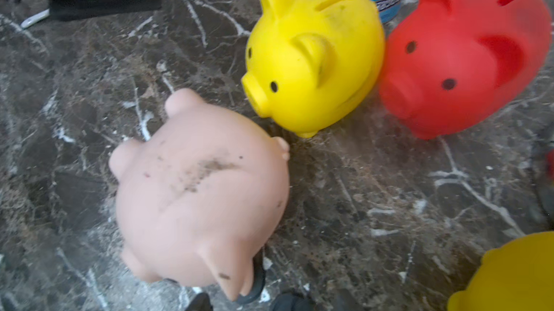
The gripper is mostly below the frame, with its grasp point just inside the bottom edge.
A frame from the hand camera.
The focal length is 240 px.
To point right at the pale pink piggy bank located at [203, 190], I need to shift 0.038 m to the left and 0.018 m up.
To touch the red piggy bank located at [465, 54], the robot must shift its gripper 0.125 m to the right, 0.078 m up and 0.111 m forward.
The forward offset of the yellow piggy bank located at [315, 46] from the gripper's fingertips along the tool axis is 0.097 m.
Lining up the fingers on the yellow piggy bank located at [315, 46] means moving them 0.025 m to the right and 0.083 m up.
Projected onto the approach axis, the distance from the fingertips to the pale pink piggy bank located at [203, 190] comes to 0.050 m.
